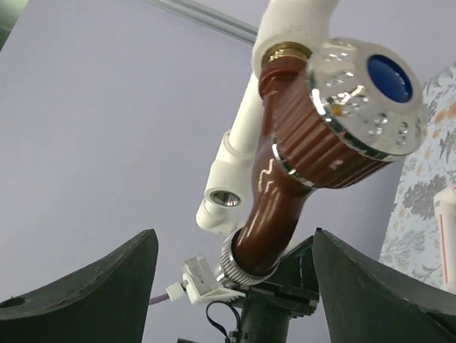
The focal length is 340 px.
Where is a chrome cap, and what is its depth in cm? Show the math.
Pixel: (366, 95)
Edge pixels: (321, 45), (417, 148)
Span in pixels = √((417 - 321)² + (148 - 45)²) = 141 px
Physical span ≈ 3.8 cm
Distance from the camera = focal length × physical span / span in pixels = 340 × 3.8 / 141 = 9.2 cm
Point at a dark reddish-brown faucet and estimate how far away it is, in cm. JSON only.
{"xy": [342, 103], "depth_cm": 8.4}
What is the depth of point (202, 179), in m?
0.752
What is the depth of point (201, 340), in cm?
71.4
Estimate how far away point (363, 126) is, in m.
0.084
